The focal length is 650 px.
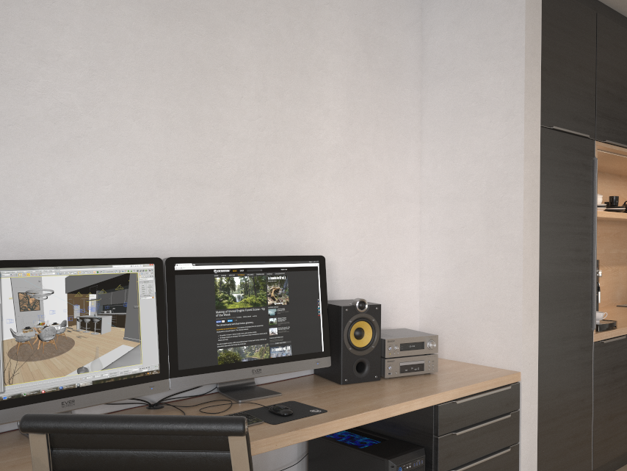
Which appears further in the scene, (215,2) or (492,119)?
(492,119)

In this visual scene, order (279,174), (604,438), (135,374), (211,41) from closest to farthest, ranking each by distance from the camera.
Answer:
(135,374), (211,41), (279,174), (604,438)

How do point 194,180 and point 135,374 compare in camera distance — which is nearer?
point 135,374

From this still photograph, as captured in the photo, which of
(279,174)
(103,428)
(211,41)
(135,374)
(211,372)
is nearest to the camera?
(103,428)

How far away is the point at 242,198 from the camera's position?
2.64 meters

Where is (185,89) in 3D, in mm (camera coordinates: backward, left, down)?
(-2461, 480, -548)

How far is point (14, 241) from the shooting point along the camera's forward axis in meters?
2.06

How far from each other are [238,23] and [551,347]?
2.10 meters

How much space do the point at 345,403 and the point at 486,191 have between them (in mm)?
1309

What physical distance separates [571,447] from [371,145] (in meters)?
1.86

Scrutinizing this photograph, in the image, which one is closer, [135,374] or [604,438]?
[135,374]

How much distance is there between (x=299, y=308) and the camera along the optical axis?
263cm

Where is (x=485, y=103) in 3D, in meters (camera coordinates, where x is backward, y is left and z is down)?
(-3.12, -0.83, -0.63)

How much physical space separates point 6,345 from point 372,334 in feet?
4.69

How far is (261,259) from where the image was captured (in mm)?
2539

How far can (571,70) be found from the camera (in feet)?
10.8

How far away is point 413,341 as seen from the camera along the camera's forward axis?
9.37 ft

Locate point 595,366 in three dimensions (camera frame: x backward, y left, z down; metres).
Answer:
(-3.49, -1.53, 0.71)

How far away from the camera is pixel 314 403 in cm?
238

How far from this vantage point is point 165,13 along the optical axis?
2.41m

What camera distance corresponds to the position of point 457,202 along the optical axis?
3235 millimetres

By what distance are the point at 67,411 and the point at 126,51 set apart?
122 centimetres

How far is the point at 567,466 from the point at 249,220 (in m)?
2.08
